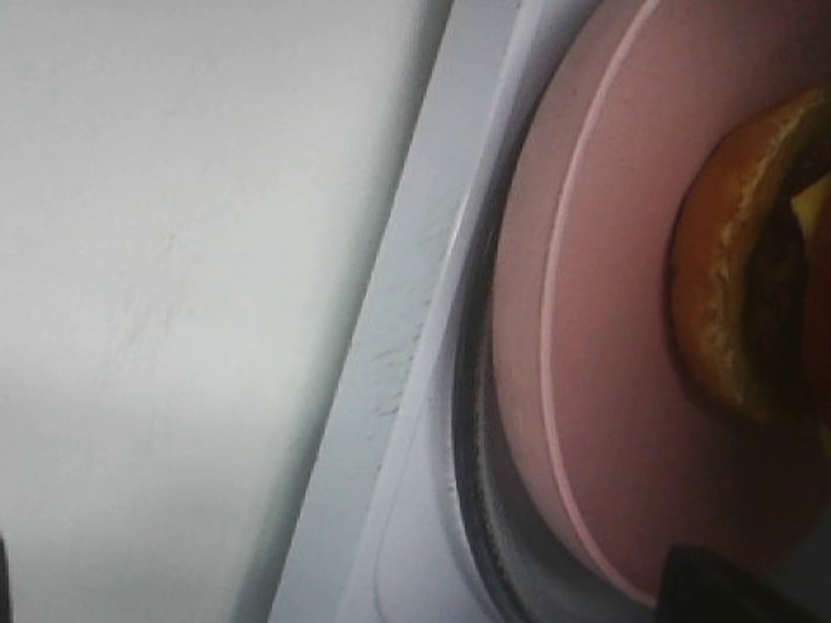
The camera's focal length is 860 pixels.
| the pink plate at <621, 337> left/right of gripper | Right |
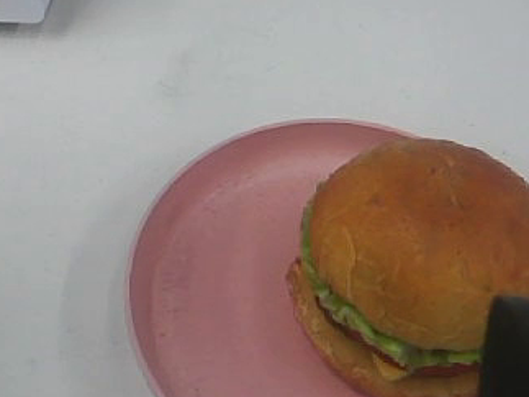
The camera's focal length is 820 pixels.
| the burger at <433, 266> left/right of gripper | Right |
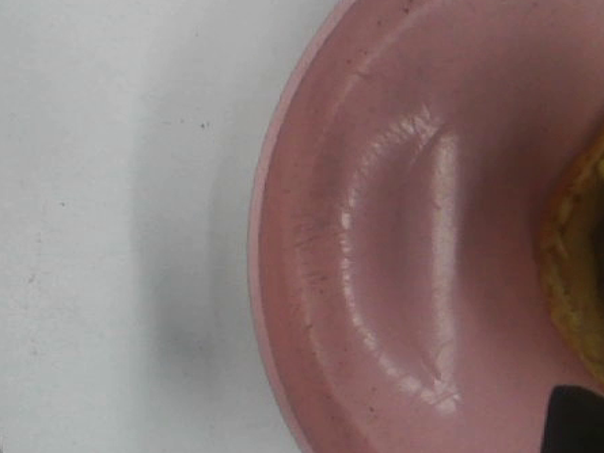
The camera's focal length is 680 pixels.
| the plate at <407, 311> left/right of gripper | Right |
